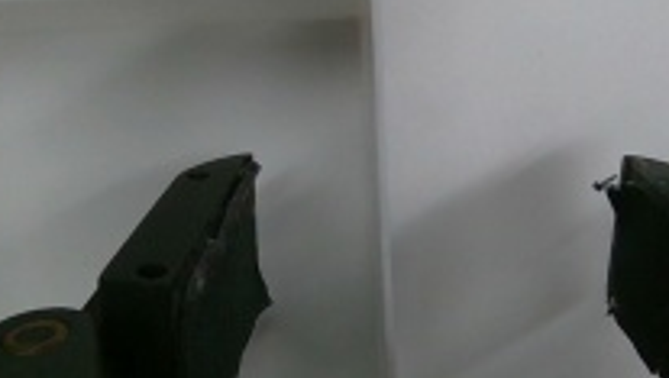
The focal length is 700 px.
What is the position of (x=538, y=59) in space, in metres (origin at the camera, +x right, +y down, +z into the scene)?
(0.034, -0.021, 0.114)

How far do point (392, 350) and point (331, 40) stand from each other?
5.2 cm

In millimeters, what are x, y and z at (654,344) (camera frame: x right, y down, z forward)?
(37, 18, 80)

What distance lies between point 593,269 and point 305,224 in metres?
0.049

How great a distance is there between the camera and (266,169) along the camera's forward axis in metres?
0.116

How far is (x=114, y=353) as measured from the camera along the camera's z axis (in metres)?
0.068

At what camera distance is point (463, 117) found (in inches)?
4.52

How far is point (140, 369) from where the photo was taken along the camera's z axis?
0.223 feet

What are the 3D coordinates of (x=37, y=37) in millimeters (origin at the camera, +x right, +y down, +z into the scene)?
(-47, -24, 114)

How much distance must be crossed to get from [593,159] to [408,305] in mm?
39

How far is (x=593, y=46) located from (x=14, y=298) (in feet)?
0.339

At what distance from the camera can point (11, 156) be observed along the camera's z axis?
0.378 ft

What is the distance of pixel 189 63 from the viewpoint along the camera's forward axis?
4.49 inches

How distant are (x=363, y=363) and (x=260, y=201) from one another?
0.106 feet

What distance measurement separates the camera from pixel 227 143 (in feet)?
0.378

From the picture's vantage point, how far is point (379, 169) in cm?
11.5

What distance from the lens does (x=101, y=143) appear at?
0.378 ft
